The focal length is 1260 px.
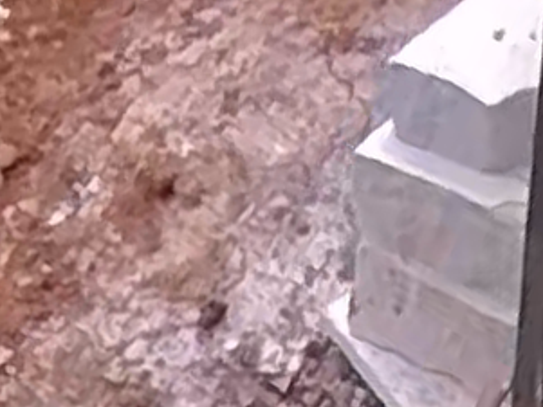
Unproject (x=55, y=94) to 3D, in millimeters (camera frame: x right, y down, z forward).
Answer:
(-260, -132, 1542)

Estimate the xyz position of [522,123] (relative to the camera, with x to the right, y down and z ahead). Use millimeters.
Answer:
(194, -62, 968)

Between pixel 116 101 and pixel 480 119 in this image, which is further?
pixel 116 101

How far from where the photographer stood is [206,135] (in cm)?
141.1

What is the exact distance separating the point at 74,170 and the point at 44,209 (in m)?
0.063

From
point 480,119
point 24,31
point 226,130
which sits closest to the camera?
point 480,119

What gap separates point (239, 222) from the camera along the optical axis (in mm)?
1314

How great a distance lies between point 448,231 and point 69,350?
1.413ft

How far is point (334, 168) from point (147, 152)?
0.217 m

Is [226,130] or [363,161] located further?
[226,130]

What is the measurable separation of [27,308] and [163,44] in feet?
1.405

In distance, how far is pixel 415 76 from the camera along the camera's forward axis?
1.022 meters

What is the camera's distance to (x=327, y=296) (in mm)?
1243

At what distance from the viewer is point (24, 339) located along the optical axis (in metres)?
1.285

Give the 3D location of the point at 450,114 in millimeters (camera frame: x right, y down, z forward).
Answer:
(144, -72, 1014)

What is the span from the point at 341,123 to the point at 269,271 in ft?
0.689

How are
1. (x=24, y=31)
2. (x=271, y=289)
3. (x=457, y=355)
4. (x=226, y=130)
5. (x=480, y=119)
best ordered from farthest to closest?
(x=24, y=31) > (x=226, y=130) > (x=271, y=289) > (x=457, y=355) > (x=480, y=119)

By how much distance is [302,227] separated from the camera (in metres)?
1.299

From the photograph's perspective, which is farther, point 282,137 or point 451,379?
point 282,137

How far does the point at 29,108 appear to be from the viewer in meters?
1.521

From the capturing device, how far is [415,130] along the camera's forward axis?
1054mm

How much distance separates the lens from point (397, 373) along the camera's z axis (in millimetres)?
1129

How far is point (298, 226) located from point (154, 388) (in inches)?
8.59
